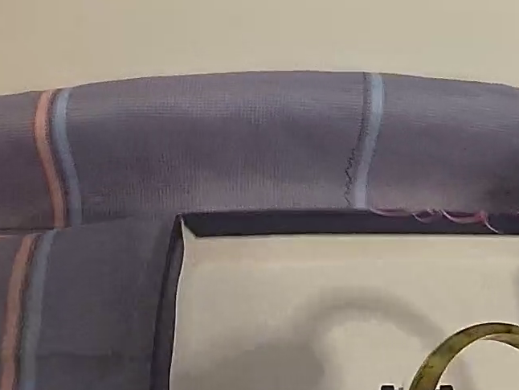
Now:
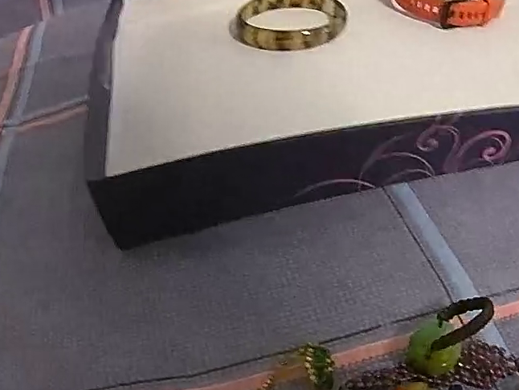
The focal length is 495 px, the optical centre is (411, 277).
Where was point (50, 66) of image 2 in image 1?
[59, 368]
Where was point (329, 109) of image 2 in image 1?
out of view
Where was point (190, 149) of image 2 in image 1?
out of view
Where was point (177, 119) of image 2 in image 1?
out of view
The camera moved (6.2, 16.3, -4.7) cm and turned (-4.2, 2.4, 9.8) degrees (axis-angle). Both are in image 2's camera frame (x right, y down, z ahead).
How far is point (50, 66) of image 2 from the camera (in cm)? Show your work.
Same point in image 1: (59, 368)
Lens distortion: too large to triangulate
Depth ≈ 19.8 cm
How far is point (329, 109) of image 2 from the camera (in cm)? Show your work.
Same point in image 1: out of view, so can't triangulate
Depth ≈ 20.1 cm
